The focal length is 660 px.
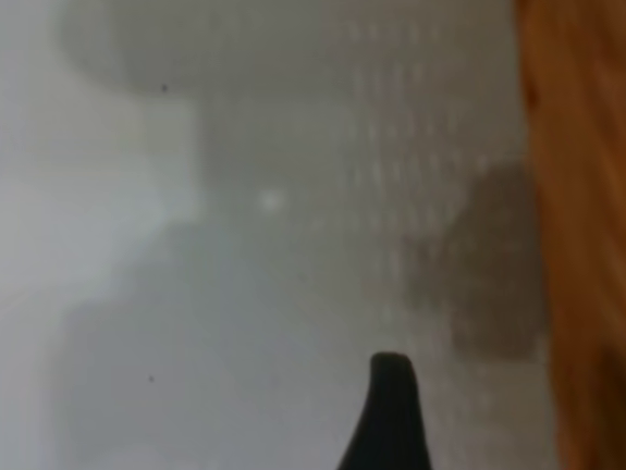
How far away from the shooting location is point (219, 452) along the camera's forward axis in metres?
0.195

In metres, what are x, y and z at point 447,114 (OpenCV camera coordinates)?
(0.038, -0.034, 0.188)

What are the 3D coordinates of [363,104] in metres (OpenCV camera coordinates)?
(0.014, -0.036, 0.185)

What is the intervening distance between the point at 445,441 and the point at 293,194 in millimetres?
88

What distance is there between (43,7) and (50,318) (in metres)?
0.081

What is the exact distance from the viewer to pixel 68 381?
0.611 feet

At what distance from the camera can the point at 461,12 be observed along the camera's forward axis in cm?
18.5

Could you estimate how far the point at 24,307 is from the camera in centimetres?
18.2

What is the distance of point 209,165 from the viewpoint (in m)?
0.183

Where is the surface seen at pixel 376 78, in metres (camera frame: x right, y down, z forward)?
(0.017, -0.043, 0.185)

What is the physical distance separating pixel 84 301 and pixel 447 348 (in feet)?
0.344

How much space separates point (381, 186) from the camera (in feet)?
0.620

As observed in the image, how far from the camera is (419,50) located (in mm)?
185

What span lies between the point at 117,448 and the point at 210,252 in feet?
0.205

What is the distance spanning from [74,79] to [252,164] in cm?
5.0

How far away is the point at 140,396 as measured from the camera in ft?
0.622

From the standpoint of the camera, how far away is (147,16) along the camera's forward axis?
6.89 inches

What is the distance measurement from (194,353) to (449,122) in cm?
9.7
